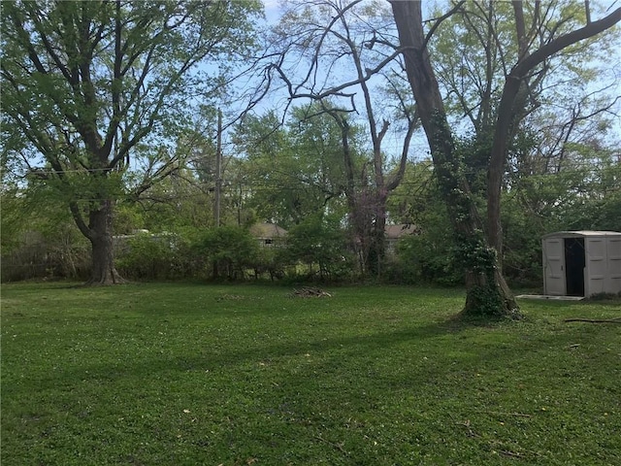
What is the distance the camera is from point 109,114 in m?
19.5

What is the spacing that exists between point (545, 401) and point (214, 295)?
36.2 ft

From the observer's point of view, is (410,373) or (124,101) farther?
(124,101)

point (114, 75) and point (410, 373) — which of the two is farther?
point (114, 75)

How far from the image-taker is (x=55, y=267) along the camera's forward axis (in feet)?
79.7

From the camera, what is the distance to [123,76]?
1994cm

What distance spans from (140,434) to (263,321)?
525cm

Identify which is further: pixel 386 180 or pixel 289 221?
pixel 289 221

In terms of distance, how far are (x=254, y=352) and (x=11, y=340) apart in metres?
4.02

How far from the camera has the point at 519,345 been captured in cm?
656

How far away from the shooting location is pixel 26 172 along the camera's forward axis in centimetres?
1888

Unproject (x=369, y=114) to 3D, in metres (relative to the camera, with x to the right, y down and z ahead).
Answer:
(2.77, -5.60, 22.88)

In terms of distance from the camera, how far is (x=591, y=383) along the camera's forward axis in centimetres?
479

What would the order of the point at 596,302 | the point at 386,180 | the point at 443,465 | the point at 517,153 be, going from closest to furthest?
1. the point at 443,465
2. the point at 596,302
3. the point at 517,153
4. the point at 386,180

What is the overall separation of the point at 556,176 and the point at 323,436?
1590 cm

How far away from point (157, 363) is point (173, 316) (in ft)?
13.8

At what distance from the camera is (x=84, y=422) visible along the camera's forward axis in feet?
12.9

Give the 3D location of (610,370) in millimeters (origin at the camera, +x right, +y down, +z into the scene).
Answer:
(3228, 1476, 5219)

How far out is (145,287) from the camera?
17.8m

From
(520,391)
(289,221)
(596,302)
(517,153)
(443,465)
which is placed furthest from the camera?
(289,221)

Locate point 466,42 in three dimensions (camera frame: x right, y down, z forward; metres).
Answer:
(6.67, -8.17, 20.80)

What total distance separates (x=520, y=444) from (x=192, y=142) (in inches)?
789

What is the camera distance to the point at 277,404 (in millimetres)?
4328
